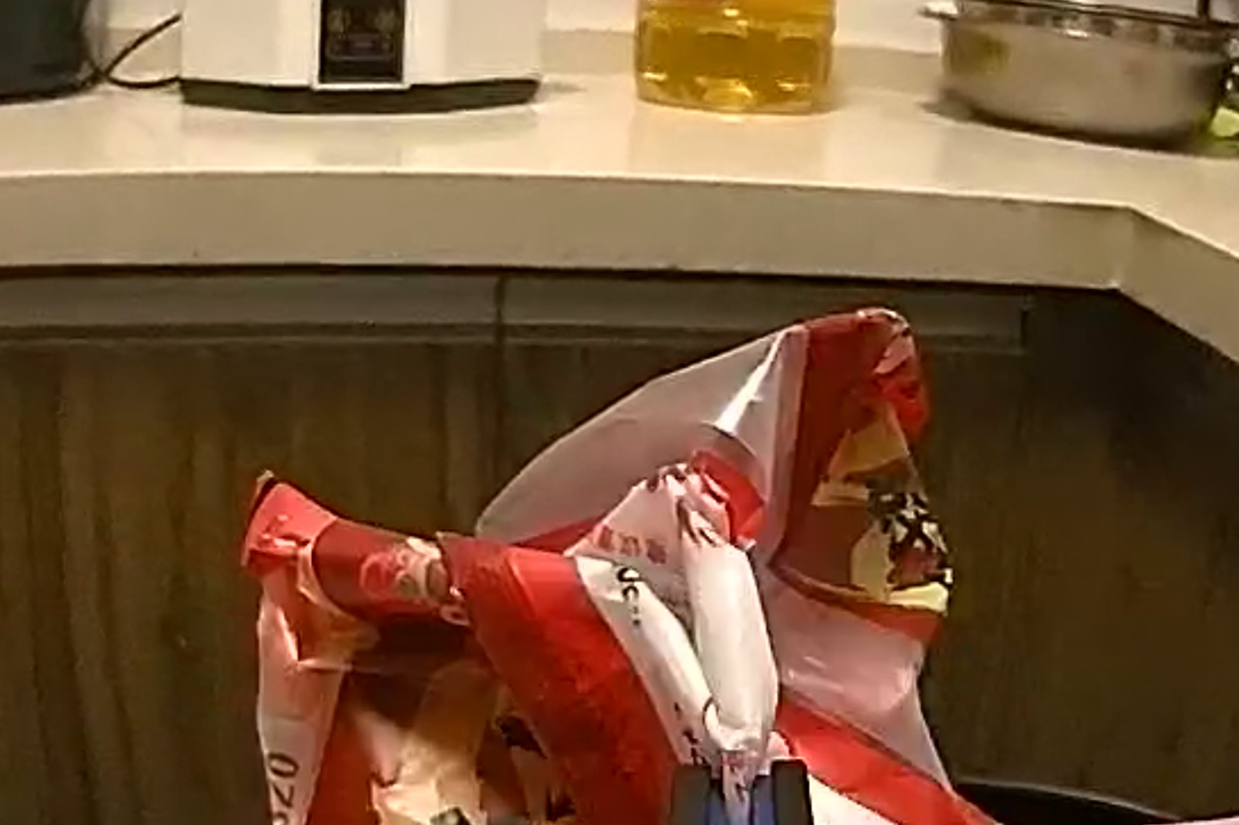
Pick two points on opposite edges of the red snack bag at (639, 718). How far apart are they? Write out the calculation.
True size ≈ 7.7 cm
Edge pixels: (273, 819), (929, 640)
Size in the image = √((929 − 273)² + (819 − 640)²) = 680 px
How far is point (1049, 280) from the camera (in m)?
0.741
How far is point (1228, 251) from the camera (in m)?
0.622
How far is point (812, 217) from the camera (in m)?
0.711
